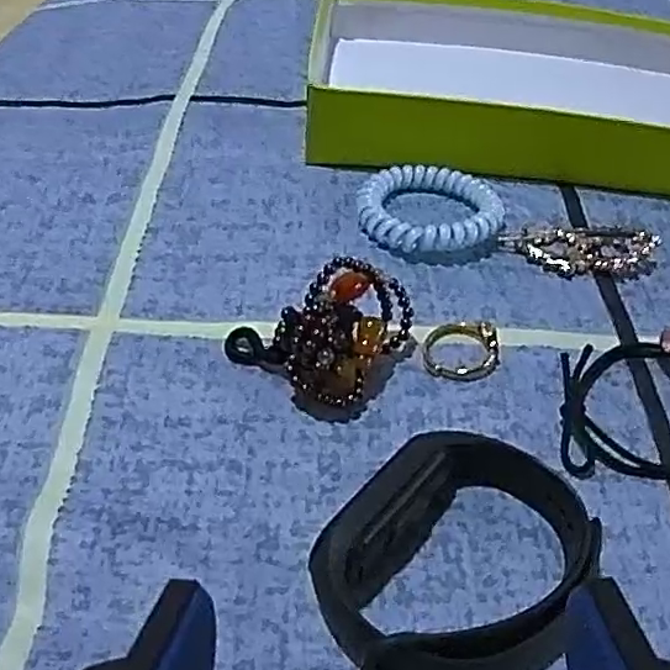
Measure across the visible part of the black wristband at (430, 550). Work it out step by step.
True size ≈ 5.6 cm
Edges: (365, 485), (547, 667)
Apparent size = √((547 − 365)² + (667 − 485)²) = 257 px
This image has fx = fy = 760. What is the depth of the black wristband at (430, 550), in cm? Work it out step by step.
Distance = focal length × true size ÷ apparent size = 760 × 5.6 ÷ 257 = 16.6 cm
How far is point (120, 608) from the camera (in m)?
0.155
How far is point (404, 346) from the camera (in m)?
0.220
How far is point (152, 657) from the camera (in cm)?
9.2
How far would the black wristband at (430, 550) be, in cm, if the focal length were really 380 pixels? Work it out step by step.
Distance = focal length × true size ÷ apparent size = 380 × 5.6 ÷ 257 = 8.3 cm
